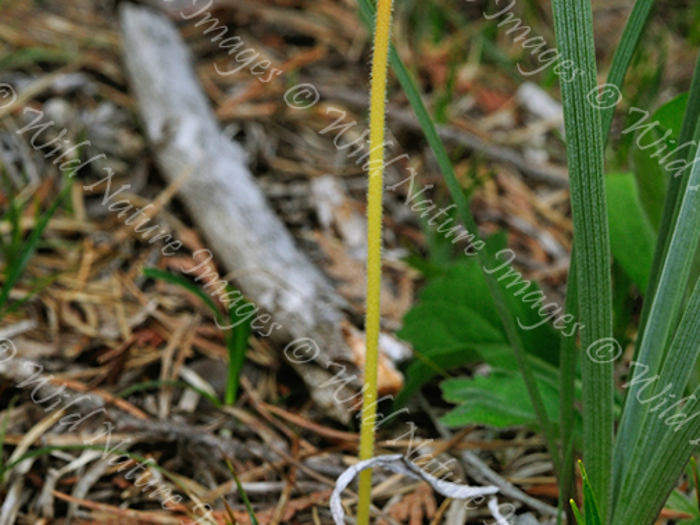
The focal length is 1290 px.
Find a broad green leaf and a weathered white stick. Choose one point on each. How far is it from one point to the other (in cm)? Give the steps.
Broad green leaf: at (474, 321), depth ≈ 19.9 cm
Weathered white stick: at (236, 209), depth ≈ 23.5 cm
Difference across the image ≈ 4.3 cm
Depth difference = 23.5 - 19.9 = 3.6 cm
Total distance = √(difference across the image² + depth difference²) = √(4.3² + 3.6²) = 5.6 cm
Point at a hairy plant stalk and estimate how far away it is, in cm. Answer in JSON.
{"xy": [372, 229], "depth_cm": 16.3}
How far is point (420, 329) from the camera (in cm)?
19.9
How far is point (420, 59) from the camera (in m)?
0.293
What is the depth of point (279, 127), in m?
0.270
